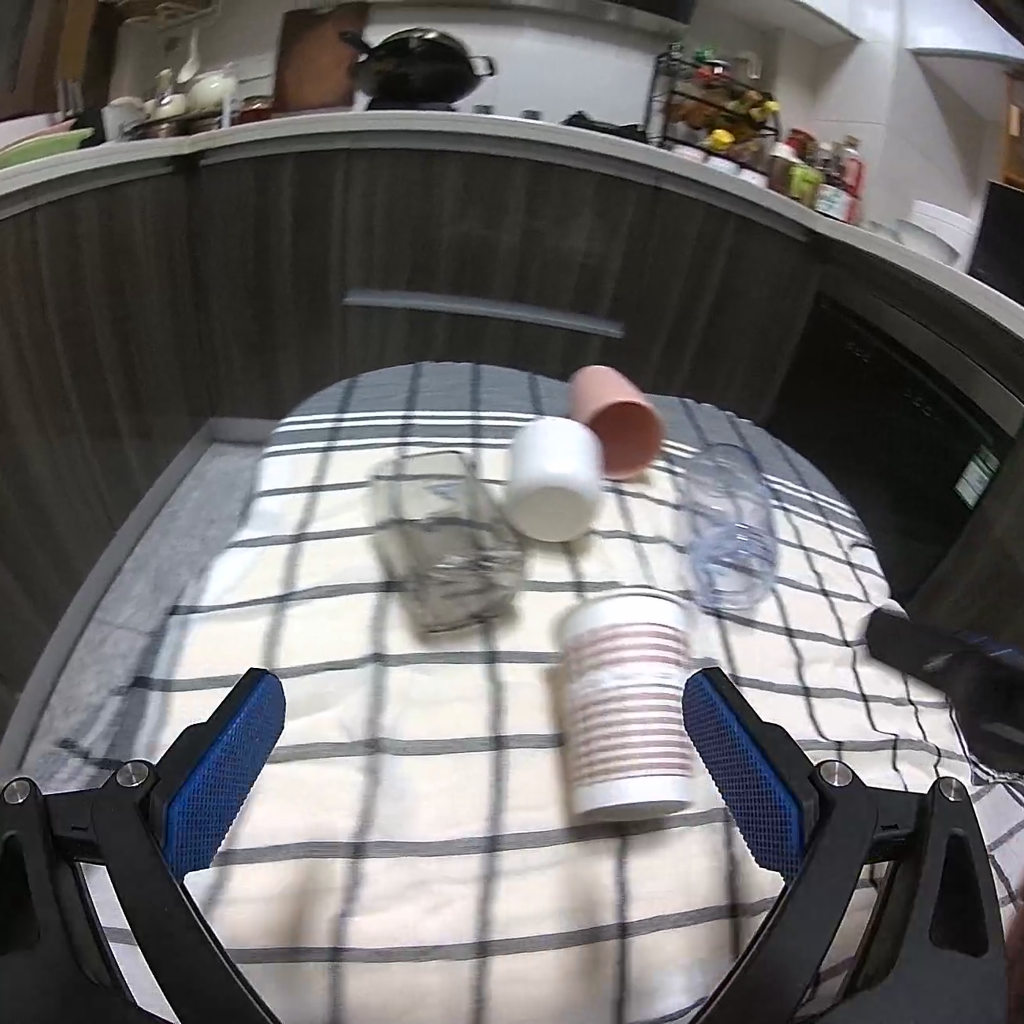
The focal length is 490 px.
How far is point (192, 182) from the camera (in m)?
0.69
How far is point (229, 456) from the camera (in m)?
1.13
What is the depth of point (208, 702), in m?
0.21
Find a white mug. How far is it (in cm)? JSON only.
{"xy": [557, 457], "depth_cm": 30.1}
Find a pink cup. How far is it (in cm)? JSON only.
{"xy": [605, 399], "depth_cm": 36.1}
